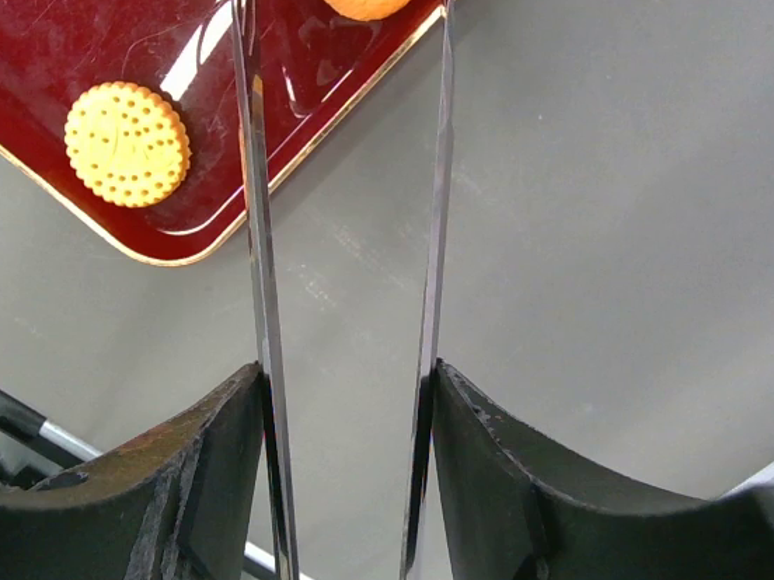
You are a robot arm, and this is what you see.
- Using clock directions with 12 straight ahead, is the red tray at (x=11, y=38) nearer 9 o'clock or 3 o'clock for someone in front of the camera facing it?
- 3 o'clock
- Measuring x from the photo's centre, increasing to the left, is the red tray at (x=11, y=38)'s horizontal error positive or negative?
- positive
